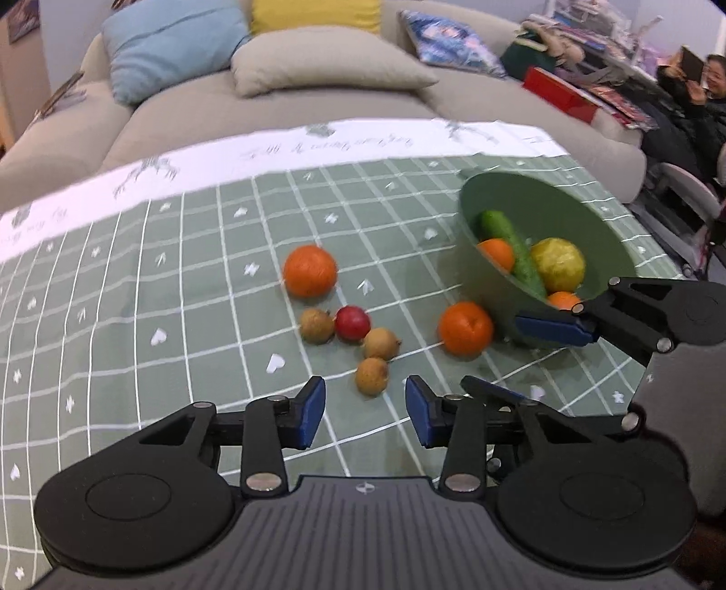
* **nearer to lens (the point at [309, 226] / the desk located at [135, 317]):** the desk located at [135, 317]
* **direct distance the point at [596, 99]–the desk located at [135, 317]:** 154 centimetres
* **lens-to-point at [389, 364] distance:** 26 centimetres
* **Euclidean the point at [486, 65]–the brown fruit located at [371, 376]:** 117 centimetres
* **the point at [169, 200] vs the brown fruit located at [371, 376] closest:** the brown fruit located at [371, 376]
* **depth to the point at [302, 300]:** 29 centimetres
